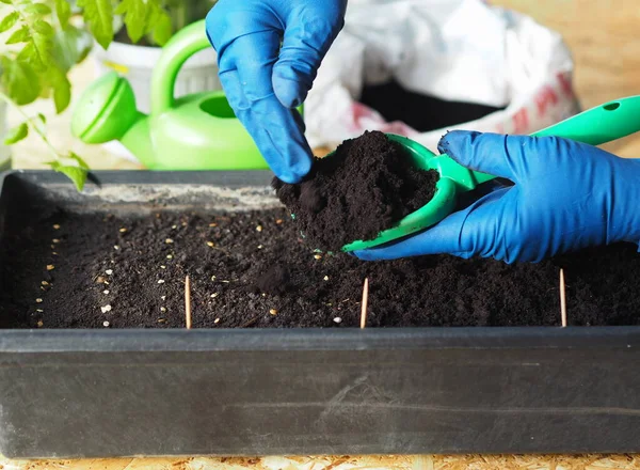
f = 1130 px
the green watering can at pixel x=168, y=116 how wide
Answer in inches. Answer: 8.2
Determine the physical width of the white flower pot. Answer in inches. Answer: 5.7
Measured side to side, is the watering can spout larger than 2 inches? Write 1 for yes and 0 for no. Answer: 1
